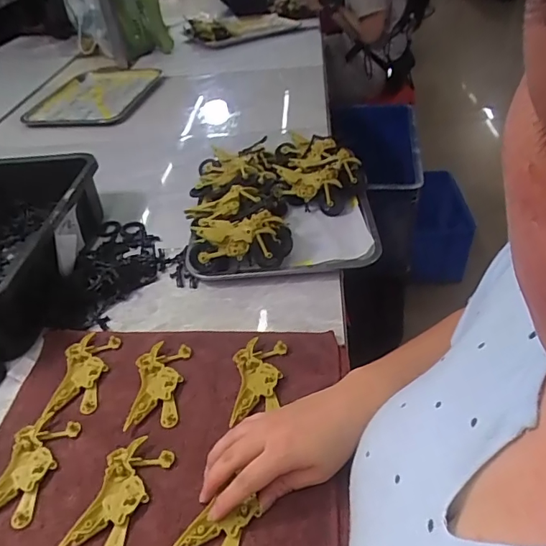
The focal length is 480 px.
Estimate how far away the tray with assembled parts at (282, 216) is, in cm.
72.6
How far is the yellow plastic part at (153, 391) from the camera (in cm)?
49.7
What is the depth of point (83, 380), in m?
0.51
